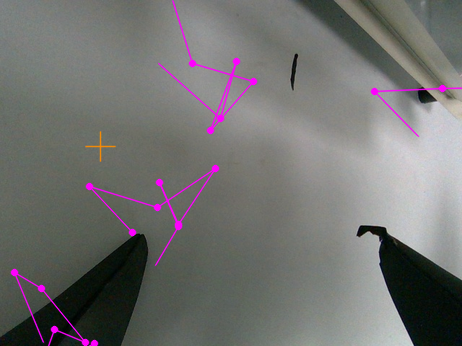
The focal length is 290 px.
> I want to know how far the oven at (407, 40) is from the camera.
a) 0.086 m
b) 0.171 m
b
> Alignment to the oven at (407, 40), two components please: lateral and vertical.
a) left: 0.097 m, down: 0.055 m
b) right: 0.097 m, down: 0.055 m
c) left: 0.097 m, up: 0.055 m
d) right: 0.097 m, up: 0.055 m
d
